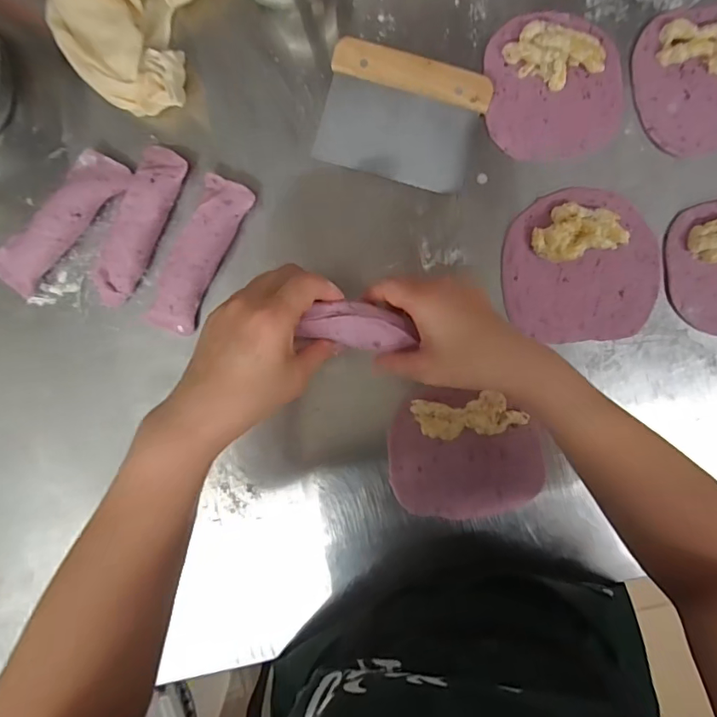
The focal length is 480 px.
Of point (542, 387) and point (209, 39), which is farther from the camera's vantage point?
point (209, 39)

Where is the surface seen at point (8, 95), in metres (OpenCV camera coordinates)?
(-0.330, -0.253, 0.473)

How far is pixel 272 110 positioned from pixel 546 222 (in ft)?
0.92

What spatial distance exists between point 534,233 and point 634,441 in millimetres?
214

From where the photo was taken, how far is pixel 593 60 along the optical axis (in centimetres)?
40.3

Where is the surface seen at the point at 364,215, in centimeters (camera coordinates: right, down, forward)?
(0.7, -14.8, 48.3)

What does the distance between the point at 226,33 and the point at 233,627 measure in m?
0.65

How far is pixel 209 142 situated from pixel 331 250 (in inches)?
6.30

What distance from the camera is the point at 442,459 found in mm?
472

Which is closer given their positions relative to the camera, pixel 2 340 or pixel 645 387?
pixel 645 387

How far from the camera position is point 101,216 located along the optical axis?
487 millimetres

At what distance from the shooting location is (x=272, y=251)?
0.51 metres

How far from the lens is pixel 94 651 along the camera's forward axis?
11.17 inches

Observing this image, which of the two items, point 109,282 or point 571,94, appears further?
point 109,282

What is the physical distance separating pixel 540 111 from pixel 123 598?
490 mm

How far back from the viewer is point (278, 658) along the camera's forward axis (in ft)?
1.74

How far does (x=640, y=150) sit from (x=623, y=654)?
459 millimetres

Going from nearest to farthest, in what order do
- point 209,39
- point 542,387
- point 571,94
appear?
point 542,387 < point 571,94 < point 209,39

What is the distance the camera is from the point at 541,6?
16.11 inches

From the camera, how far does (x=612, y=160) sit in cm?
42.6

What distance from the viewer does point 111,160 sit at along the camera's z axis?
46.7cm

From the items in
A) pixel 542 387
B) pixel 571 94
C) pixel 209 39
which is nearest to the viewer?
pixel 542 387

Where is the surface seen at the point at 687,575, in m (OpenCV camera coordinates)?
(0.206, 0.134, 0.296)
